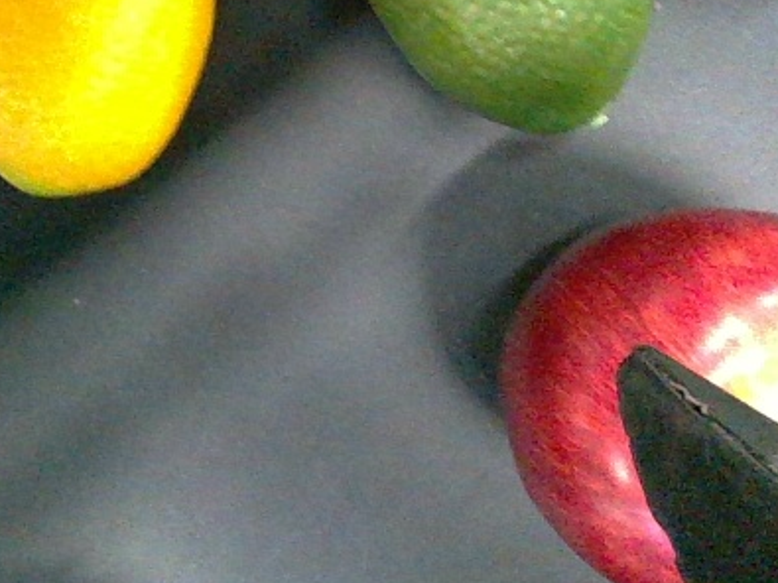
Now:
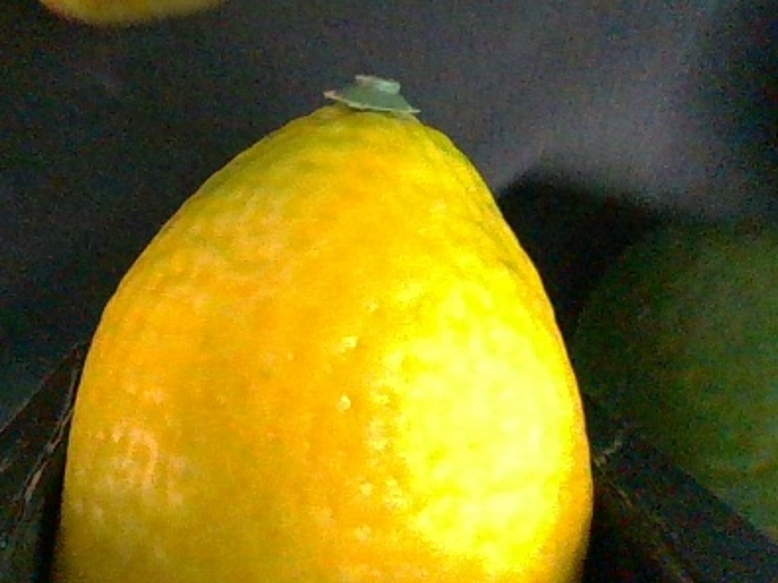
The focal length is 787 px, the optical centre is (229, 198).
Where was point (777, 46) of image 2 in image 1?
out of view
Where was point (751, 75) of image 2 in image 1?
out of view
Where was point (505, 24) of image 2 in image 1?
out of view
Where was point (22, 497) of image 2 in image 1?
on the gripper
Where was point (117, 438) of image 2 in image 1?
moved
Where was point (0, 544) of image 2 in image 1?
on the gripper
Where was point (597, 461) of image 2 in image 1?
on the gripper
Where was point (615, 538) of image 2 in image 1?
on the gripper
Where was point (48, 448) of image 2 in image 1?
on the gripper
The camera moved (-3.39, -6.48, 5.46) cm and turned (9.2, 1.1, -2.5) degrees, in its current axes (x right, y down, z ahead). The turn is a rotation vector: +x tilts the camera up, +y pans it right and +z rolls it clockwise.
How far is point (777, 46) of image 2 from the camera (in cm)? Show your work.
Match in image 1: out of view, so can't triangulate
Estimated depth ~ 15.1 cm
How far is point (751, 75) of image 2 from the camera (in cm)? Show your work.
Match in image 1: out of view, so can't triangulate
Estimated depth ~ 15.1 cm
